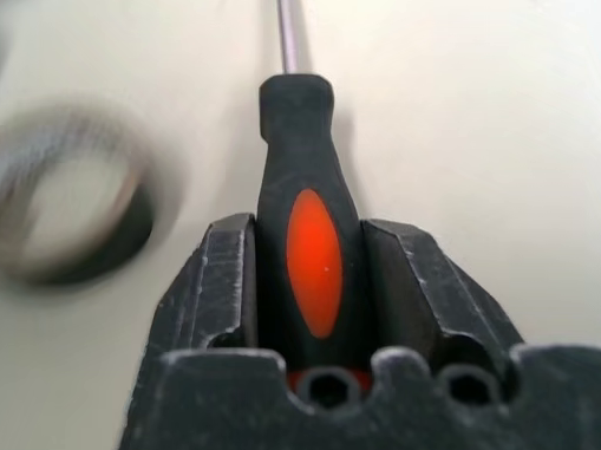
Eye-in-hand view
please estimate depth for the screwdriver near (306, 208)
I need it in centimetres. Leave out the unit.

10.1

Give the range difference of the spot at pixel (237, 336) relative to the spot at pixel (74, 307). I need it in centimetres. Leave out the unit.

-3.9

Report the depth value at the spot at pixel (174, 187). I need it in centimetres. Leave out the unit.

11.9

